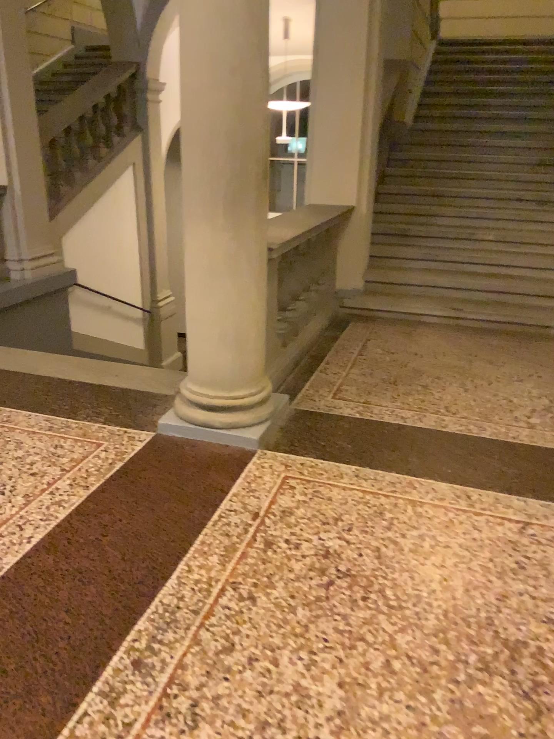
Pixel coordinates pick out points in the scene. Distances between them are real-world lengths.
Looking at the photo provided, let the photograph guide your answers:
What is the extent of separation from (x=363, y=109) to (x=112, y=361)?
2.70 m

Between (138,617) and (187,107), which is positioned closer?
(138,617)

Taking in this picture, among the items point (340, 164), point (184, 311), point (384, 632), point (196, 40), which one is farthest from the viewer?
point (340, 164)

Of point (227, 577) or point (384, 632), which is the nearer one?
point (384, 632)

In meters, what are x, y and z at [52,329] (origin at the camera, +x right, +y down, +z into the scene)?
(-1.55, -0.22, 4.22)

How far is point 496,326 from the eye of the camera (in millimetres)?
4801

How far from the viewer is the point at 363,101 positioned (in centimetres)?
466

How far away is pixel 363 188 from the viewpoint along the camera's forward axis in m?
4.87

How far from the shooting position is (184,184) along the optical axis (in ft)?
8.59

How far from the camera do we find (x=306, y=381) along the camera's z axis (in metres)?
3.66

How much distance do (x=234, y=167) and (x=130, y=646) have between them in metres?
1.85

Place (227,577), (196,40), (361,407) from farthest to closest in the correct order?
(361,407) > (196,40) > (227,577)

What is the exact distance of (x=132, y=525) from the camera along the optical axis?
230cm

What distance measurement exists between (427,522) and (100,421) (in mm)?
1674

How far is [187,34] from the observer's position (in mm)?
2432

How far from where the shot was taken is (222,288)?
2742 millimetres

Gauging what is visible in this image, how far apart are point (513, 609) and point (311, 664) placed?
2.27ft

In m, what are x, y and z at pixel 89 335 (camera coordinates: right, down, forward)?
(-1.16, -0.16, 3.79)

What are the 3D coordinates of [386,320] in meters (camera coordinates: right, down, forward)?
(0.89, -0.33, 4.92)

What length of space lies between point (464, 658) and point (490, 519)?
74 cm

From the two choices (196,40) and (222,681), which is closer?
(222,681)

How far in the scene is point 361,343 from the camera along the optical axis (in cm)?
438

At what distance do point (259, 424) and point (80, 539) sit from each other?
1.02 m
